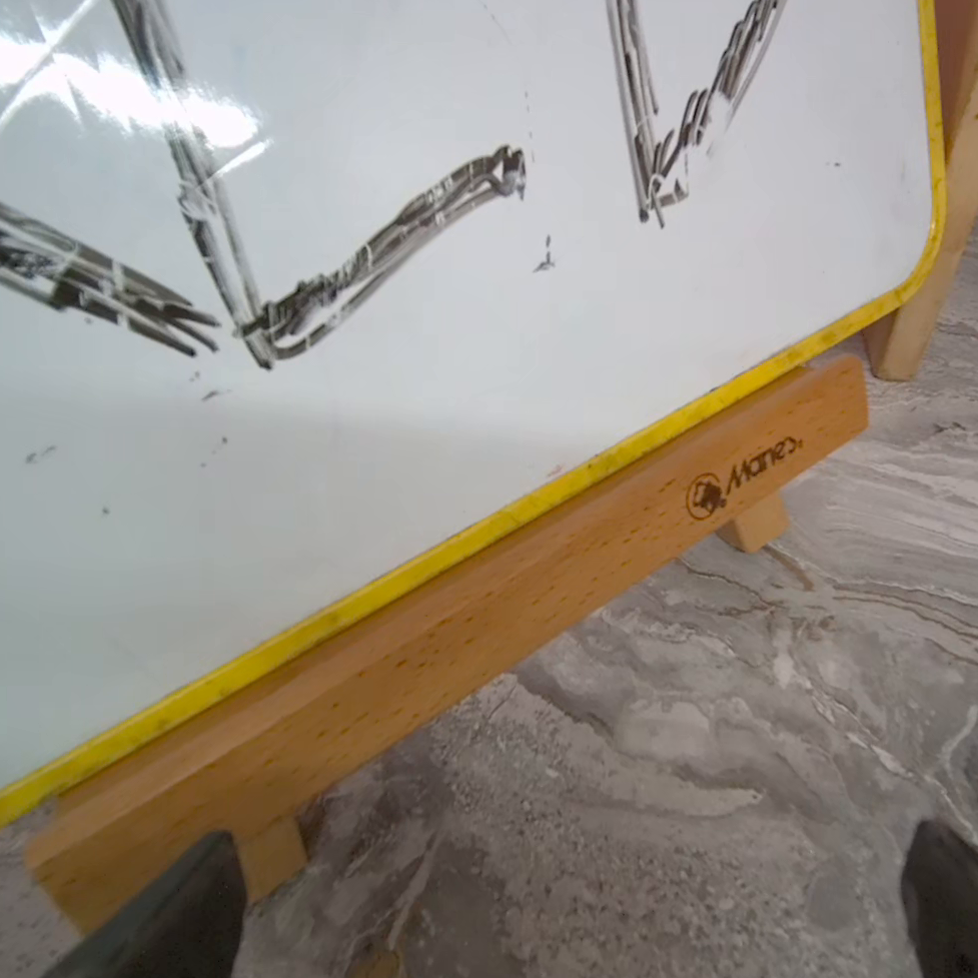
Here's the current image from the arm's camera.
Operator: How far to the side of the end effector does the wooden stand at <273, 746> lie?
A: 52 mm to the left B: 52 mm to the right
Robot: A
Operator: 10 mm forward along the gripper axis — would that still leave it short of the wooden stand at <273, 746>?
A: Yes B: No
Robot: A
